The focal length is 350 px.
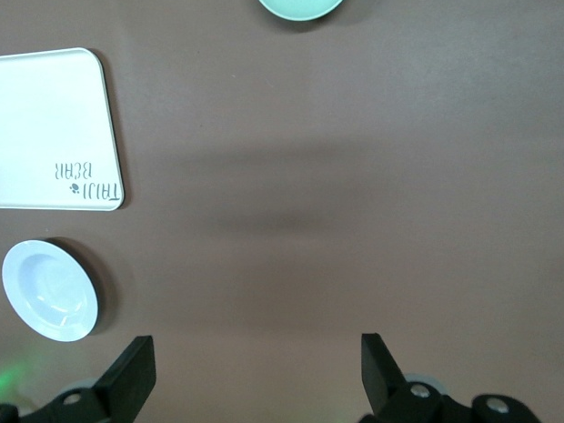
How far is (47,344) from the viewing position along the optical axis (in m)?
0.778

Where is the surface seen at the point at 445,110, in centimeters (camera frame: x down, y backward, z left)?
(-13.1, -45.4, -21.2)

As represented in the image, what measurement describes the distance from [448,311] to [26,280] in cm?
78.8

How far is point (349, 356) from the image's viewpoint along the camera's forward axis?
0.592 metres

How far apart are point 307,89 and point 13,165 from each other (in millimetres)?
567

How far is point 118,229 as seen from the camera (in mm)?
640

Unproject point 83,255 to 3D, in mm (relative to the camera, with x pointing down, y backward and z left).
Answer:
(85, -678, 385)

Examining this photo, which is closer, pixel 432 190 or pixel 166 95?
pixel 432 190

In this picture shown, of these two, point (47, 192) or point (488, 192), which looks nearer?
point (488, 192)

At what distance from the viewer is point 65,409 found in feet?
0.321

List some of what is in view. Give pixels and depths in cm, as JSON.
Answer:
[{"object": "plate", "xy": [49, 290], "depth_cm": 71.3}, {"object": "tray", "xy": [47, 127], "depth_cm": 61.0}]

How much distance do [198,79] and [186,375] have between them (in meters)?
0.556

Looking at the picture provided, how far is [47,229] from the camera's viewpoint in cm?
68.2

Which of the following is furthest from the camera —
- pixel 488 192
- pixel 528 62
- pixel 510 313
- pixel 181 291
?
pixel 181 291

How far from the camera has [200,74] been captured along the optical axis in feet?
1.711

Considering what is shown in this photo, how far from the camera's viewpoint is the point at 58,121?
23.62 inches

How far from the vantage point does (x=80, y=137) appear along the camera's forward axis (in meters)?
0.599

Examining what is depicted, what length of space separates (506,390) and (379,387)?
1.856 ft
